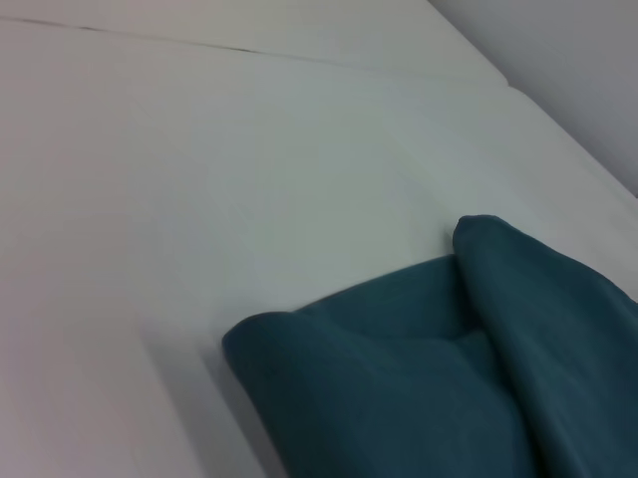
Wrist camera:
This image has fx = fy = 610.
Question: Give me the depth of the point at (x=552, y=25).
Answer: I'd say 0.754 m.

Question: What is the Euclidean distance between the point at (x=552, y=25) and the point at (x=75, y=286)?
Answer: It comes to 0.717 m.

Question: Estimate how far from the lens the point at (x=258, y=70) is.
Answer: Depth: 0.415 m.

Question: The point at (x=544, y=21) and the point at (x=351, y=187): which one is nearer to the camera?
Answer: I'd say the point at (x=351, y=187).

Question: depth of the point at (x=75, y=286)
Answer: Around 0.217 m.

